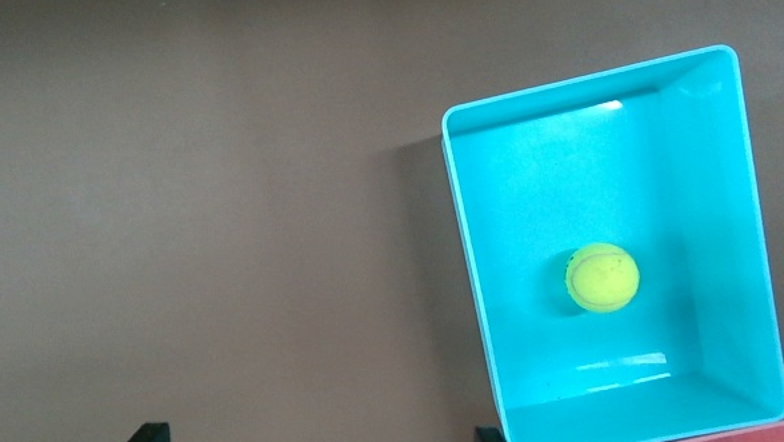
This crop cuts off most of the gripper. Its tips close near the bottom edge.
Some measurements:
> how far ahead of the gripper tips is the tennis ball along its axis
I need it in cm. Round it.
30 cm
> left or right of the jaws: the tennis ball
Right
